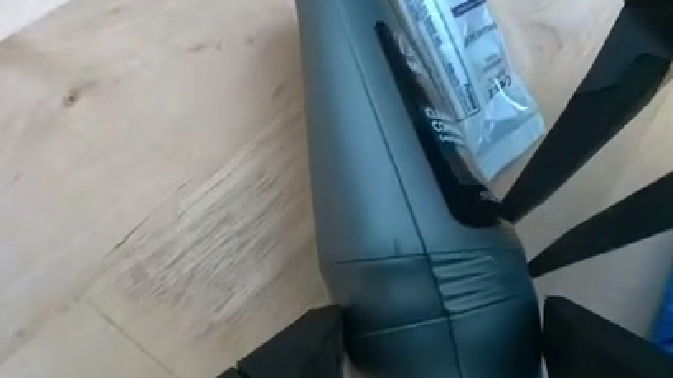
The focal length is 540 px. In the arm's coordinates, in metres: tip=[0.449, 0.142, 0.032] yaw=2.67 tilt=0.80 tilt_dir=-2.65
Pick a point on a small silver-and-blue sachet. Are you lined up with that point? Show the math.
Small silver-and-blue sachet: at (441, 4)
Spot straight below the gripper: (442, 316)
Error right in the image: about 0.012 m
Error up in the image: about 0.090 m
Image right, in the arm's axes = (cos(yaw), sin(yaw)) = (cos(2.67), sin(2.67)) = (-0.891, 0.454)
Image up, in the arm's axes = (-sin(yaw), cos(yaw)) = (-0.454, -0.891)
Move = error right * image right + error up * image up = 0.012 * (-0.891, 0.454) + 0.090 * (-0.454, -0.891) = (-0.052, -0.075) m
New position = tip + move = (0.449, 0.142) + (-0.052, -0.075) = (0.397, 0.067) m
Distance to move = sqrt((-0.052)^2 + (-0.075)^2) = 0.091 m
Lined up (within 0.02 m)? 0.091 >= 0.02, so no
